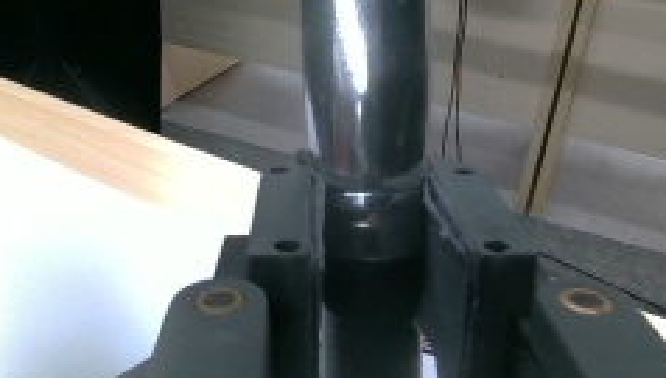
Input: Figure out whether the spot at pixel 656,242 or the spot at pixel 166,121 is nearer the camera.
Output: The spot at pixel 656,242
Input: Figure out whether the spot at pixel 104,273 or the spot at pixel 124,18 is nearer the camera.
Output: The spot at pixel 104,273
Input: Figure out whether the spot at pixel 32,4 or the spot at pixel 46,357 is nearer the camera.
Output: The spot at pixel 46,357
Input: Need depth of the spot at pixel 614,54 from the camera.
Output: 1.24 metres
Input: What is the Euclidean distance between the spot at pixel 656,242 and the spot at pixel 104,273?
Output: 1.43 metres
Input: Measure the straight-line distance from the spot at pixel 46,357 to the spot at pixel 32,4.
Output: 1.00 metres
